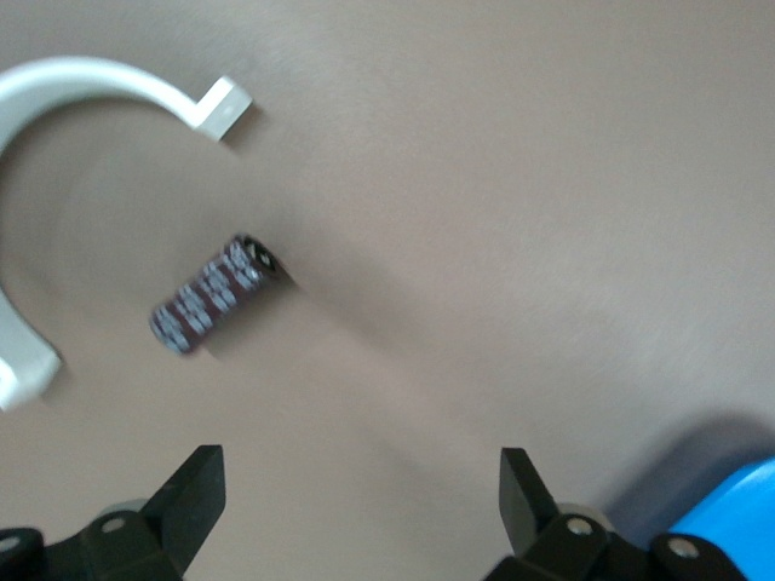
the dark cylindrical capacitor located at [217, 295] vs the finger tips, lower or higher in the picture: higher
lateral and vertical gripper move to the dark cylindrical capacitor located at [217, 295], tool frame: left by 7.0 cm / up by 5.7 cm
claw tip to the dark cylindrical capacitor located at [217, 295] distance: 10.7 cm
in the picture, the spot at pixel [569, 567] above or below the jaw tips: below
